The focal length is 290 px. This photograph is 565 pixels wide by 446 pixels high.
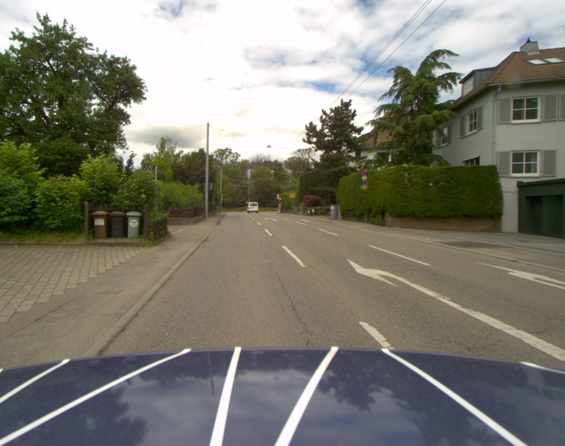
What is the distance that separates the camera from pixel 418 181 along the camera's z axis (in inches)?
692

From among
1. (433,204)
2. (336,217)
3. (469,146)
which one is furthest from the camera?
(336,217)

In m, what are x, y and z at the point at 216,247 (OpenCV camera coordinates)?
(-2.55, 0.90, 10.44)

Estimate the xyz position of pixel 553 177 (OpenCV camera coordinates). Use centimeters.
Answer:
(1406, -253, 1759)

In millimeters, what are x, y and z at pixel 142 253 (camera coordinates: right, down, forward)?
(-4428, 957, 8418)

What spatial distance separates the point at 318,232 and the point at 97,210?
10.1 meters

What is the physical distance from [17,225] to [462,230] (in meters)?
20.6

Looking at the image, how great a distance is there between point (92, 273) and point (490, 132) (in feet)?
68.2

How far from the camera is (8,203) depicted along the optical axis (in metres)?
7.16

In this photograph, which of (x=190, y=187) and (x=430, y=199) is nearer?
(x=430, y=199)

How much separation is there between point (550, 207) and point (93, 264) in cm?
2012

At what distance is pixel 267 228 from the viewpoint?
55.0ft

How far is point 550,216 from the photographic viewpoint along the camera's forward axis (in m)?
16.4

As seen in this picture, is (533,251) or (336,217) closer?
(533,251)

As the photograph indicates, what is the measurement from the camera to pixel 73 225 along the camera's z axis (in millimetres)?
9177

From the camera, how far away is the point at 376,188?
19.2 meters

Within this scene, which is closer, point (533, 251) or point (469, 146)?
point (533, 251)

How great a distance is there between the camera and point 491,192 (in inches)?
684

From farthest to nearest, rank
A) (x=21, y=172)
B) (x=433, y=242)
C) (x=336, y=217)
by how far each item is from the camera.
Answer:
(x=336, y=217)
(x=433, y=242)
(x=21, y=172)

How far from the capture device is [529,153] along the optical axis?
20.9 m

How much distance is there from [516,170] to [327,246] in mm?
18633

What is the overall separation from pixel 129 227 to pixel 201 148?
2251 centimetres

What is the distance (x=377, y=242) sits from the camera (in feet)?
39.2
